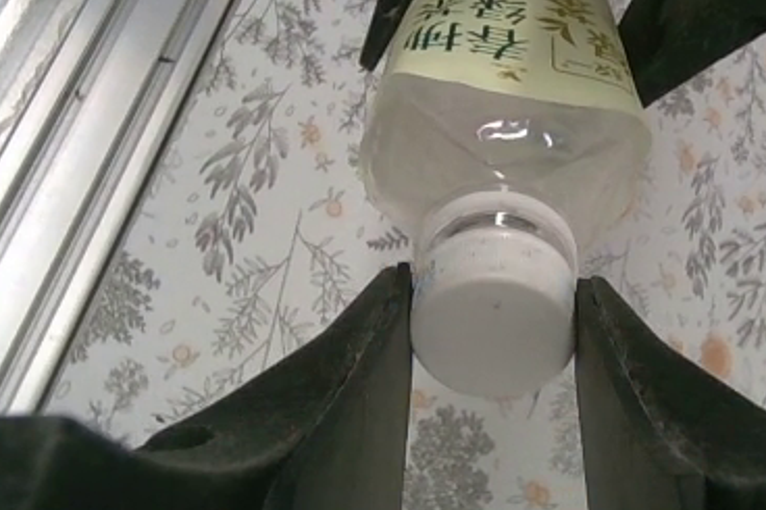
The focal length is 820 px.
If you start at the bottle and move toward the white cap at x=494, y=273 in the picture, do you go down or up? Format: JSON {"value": "down"}
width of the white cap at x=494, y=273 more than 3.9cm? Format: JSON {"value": false}
